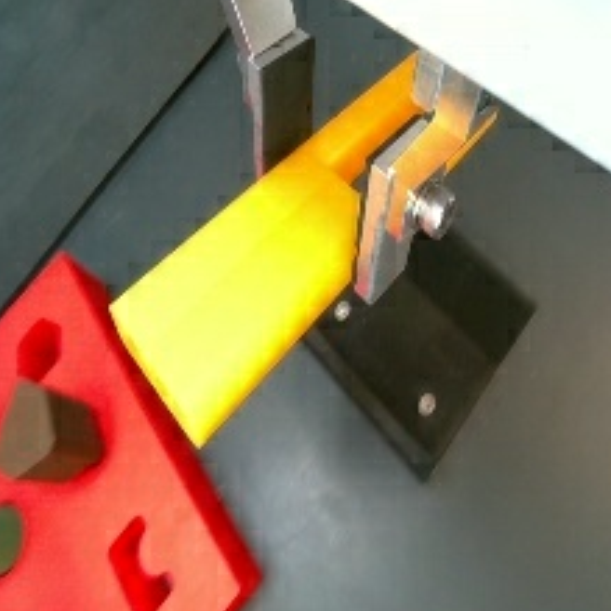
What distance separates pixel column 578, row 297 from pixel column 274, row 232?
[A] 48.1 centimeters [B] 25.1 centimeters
B
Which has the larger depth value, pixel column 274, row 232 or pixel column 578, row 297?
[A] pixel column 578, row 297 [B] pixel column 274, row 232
A
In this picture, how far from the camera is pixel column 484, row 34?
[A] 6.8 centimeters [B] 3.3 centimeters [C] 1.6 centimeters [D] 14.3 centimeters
A
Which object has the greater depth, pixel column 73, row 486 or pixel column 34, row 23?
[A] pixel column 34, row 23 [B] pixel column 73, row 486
A
